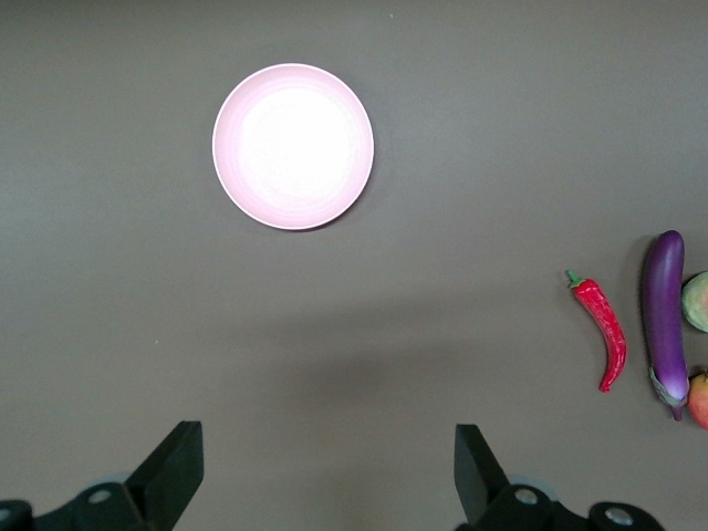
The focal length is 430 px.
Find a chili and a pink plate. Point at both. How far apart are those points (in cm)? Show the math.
Chili: pixel (612, 331), depth ≈ 54.2 cm
Pink plate: pixel (294, 146), depth ≈ 53.8 cm
Difference across the image ≈ 46.6 cm
Depth difference = 54.2 − 53.8 = 0.4 cm
Distance = √(difference across the image² + depth difference²) = √(46.6² + 0.4²) = 46.6 cm
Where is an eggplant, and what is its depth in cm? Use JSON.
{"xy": [664, 315], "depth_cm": 53.0}
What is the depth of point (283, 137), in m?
0.537
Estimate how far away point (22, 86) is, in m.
0.546
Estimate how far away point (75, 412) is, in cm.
59.9
